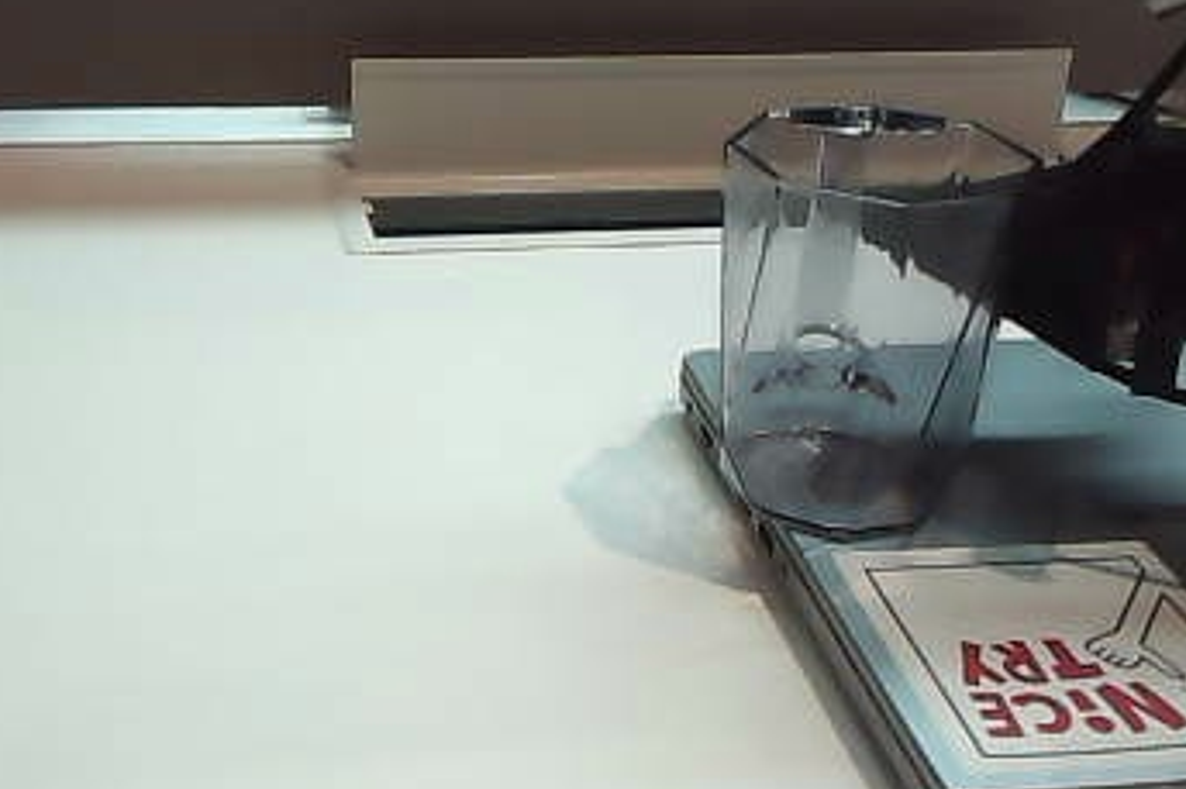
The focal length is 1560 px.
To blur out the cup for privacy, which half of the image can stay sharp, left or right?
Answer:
left
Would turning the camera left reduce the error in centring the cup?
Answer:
no
